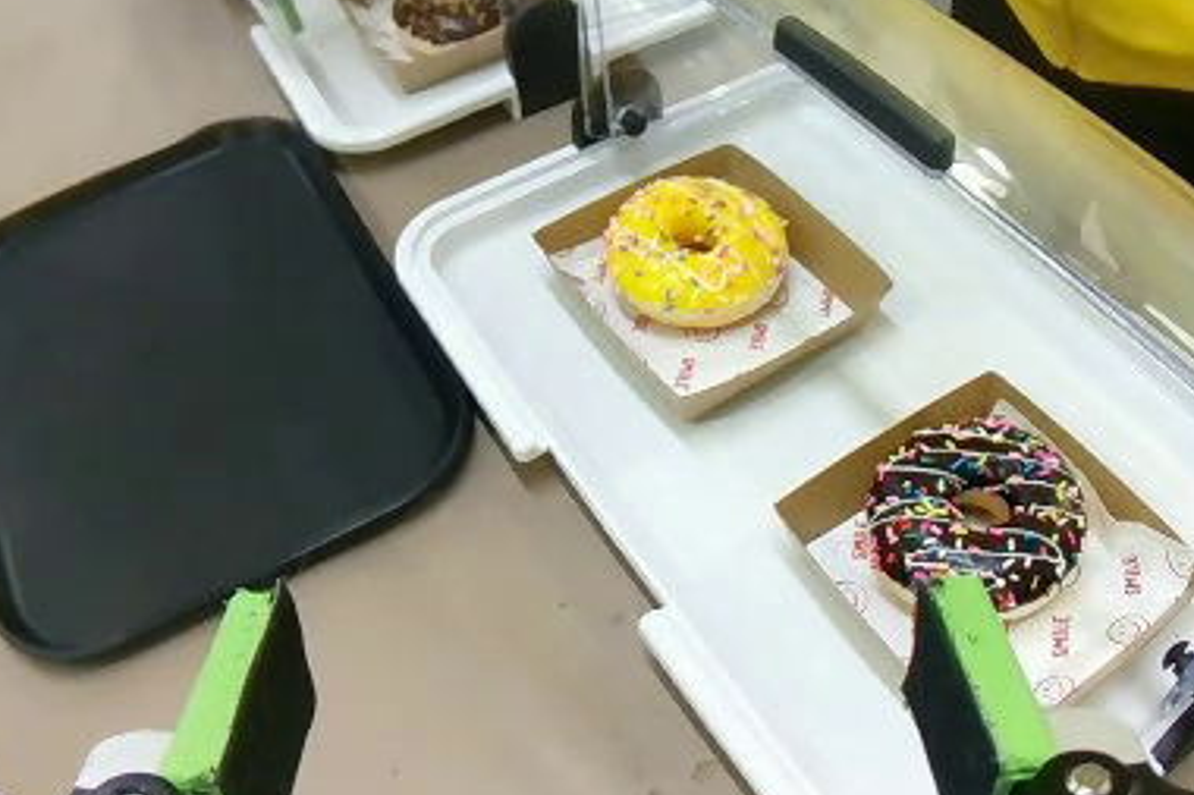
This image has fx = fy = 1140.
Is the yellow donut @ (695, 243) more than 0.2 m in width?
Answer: no
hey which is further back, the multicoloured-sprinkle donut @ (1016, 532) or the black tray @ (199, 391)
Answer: That's the black tray.
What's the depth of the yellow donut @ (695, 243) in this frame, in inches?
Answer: The depth is 22.9 in.
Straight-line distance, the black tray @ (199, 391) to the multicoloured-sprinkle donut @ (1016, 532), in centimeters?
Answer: I get 41.1 cm.
